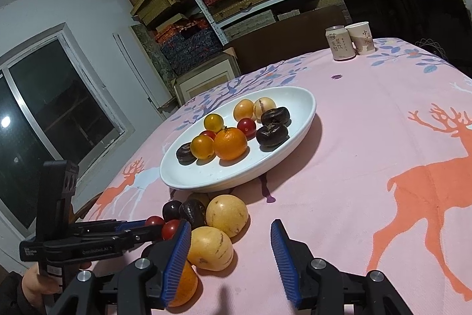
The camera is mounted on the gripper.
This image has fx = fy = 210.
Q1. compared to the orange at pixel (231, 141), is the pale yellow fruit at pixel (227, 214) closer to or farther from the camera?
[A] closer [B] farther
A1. [A]

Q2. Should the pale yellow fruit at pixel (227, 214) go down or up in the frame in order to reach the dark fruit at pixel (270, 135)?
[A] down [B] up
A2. [B]

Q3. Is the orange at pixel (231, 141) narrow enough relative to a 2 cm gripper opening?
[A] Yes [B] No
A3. [B]

